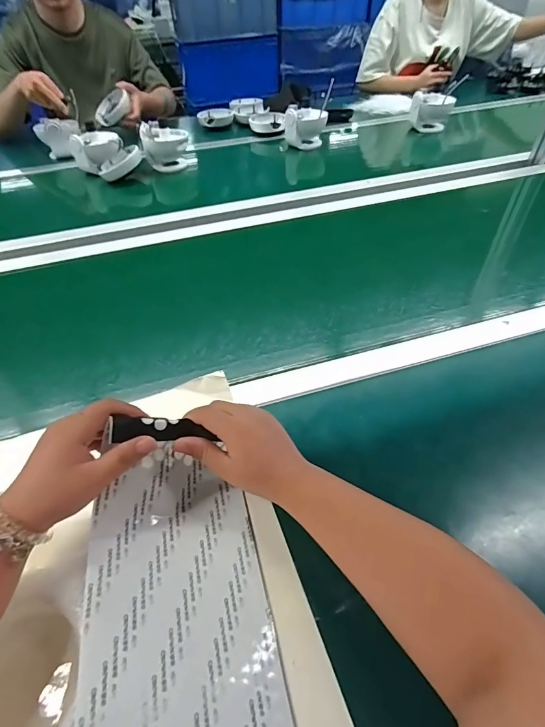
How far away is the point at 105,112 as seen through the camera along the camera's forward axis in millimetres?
1116

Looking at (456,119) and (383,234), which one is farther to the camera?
(456,119)

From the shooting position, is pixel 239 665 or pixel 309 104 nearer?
pixel 239 665

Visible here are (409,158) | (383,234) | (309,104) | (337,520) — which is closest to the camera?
(337,520)

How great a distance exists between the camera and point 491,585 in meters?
0.247

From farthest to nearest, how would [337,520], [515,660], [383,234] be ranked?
[383,234], [337,520], [515,660]

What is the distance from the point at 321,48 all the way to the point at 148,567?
2786 millimetres

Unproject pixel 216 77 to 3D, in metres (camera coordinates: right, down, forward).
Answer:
(-0.317, -1.613, 2.117)

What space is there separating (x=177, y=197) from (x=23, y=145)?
2.210ft

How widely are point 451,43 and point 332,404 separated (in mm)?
1724

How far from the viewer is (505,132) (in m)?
1.612

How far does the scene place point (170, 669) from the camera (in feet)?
0.837

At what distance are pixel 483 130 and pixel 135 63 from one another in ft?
4.690

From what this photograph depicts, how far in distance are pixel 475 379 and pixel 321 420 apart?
0.207 meters

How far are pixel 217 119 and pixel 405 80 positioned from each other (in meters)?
0.745

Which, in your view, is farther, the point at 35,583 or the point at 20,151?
the point at 20,151

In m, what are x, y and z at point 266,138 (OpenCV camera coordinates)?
(-0.019, -0.697, 1.164)

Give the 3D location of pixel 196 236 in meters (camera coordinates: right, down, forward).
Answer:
(-0.157, -0.261, 0.773)

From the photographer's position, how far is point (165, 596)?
0.290 m

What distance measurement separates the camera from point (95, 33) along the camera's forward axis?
1.255m

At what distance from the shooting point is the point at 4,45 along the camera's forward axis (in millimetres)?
1152

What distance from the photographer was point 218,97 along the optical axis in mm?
2178

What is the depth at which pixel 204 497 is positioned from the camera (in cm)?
36.1
